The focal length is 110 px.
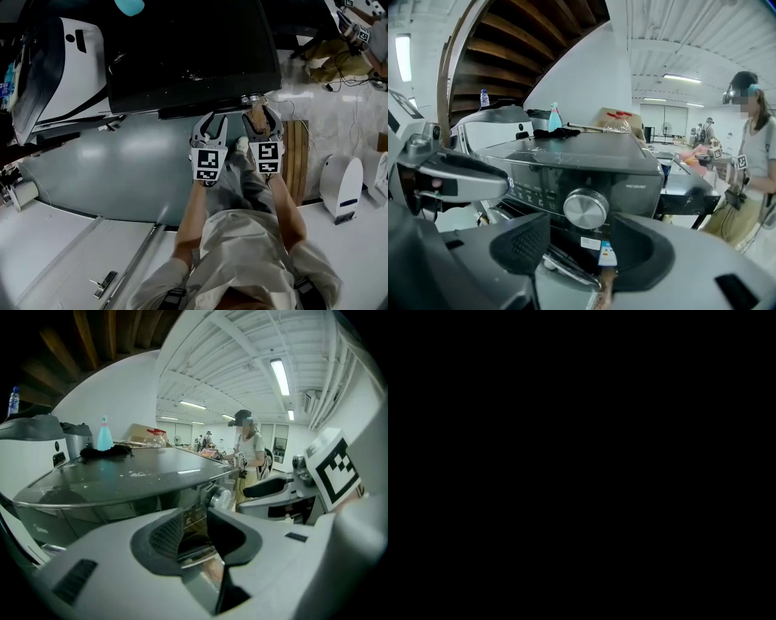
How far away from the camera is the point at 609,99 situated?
143.6 cm

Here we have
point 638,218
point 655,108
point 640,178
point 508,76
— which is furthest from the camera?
point 655,108

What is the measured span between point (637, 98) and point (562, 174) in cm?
637.6

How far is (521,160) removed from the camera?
0.180 m

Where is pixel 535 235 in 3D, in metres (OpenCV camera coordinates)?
(-0.034, 0.059, 0.064)

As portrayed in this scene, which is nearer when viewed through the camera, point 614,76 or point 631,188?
point 631,188

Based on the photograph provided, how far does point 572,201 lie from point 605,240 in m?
0.108

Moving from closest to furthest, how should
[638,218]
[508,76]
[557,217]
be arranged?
1. [638,218]
2. [557,217]
3. [508,76]

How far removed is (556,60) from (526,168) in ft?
6.162

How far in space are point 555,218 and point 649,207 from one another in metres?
0.163

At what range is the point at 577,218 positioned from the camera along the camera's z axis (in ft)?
0.469

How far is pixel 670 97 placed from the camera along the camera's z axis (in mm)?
4023

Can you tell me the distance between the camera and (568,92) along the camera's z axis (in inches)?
59.06

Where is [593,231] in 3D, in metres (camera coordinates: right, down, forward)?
(0.021, 0.133, 0.163)

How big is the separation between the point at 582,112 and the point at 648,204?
1.598 meters

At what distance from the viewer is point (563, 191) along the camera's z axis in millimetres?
160

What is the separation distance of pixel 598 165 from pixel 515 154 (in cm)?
16.1

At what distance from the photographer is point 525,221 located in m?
0.061

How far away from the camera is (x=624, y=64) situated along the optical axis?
1.464 meters

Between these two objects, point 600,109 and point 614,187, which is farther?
point 600,109

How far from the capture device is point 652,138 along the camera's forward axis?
17.834 feet

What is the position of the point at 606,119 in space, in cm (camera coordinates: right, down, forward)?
(31.6, -46.0, 135.7)

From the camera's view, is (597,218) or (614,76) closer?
(597,218)
